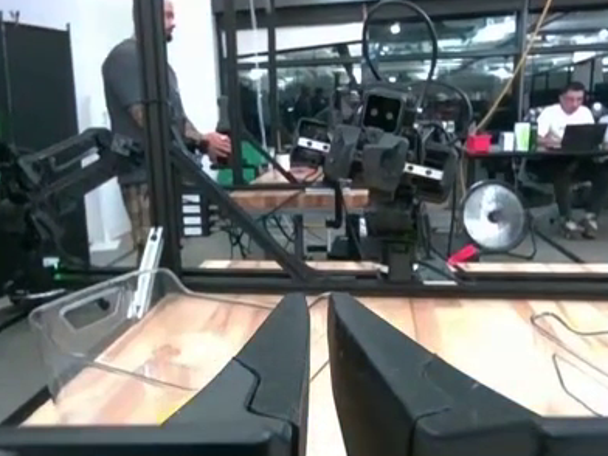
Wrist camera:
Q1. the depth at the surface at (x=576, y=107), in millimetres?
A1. 4120 mm

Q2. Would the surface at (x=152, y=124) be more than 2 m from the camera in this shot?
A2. no

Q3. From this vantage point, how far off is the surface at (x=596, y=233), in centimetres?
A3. 418.6 cm

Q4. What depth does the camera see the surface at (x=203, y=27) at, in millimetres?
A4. 3781 mm

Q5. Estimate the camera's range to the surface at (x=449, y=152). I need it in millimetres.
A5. 574 mm

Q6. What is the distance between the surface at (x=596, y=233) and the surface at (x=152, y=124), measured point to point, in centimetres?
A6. 432.3 cm

